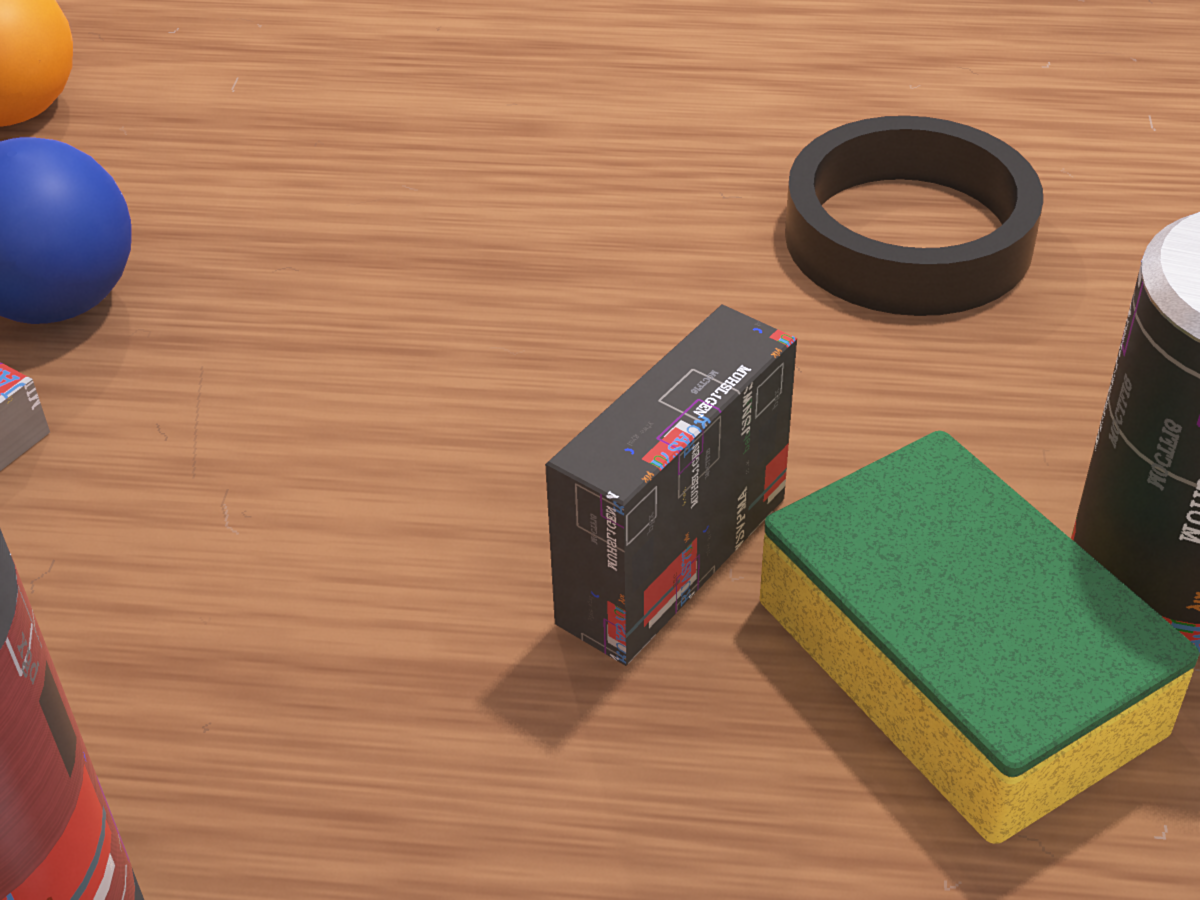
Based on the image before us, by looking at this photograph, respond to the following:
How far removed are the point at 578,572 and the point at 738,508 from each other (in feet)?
0.203

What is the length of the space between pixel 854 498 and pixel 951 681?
71mm

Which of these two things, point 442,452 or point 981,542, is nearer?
point 981,542

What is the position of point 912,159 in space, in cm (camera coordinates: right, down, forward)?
(12.4, -11.6, 67.8)

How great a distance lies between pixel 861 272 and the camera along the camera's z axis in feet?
2.029

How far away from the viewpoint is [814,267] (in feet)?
2.082

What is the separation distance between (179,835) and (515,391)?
0.200 meters

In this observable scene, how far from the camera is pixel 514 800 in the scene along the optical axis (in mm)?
477

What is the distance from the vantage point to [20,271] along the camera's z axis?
58.8cm

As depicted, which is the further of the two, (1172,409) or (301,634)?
(301,634)

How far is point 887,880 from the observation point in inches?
17.98

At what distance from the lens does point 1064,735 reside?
17.46 inches

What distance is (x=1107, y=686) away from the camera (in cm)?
45.4

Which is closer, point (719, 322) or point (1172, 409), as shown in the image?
point (1172, 409)

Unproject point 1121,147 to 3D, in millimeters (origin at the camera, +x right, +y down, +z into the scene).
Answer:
(214, -124, 698)

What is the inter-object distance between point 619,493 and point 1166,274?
15.5 centimetres

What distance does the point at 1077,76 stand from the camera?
737 millimetres

